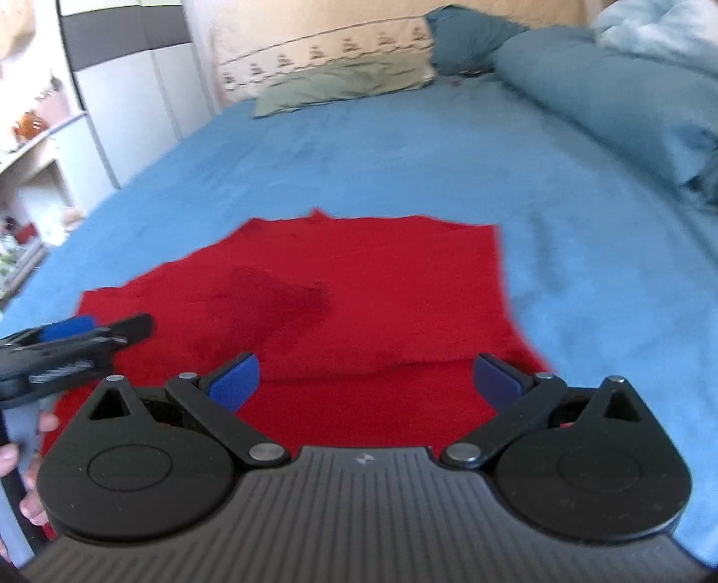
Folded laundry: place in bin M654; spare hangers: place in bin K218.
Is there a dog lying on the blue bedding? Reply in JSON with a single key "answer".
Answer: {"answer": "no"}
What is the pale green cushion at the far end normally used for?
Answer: resting your head
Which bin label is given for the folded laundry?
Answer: The folded laundry should go in bin M654.
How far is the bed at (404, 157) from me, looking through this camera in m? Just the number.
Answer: 0.501
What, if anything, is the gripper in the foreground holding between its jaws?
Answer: nothing
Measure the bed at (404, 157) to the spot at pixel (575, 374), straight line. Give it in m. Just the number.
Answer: 0.419
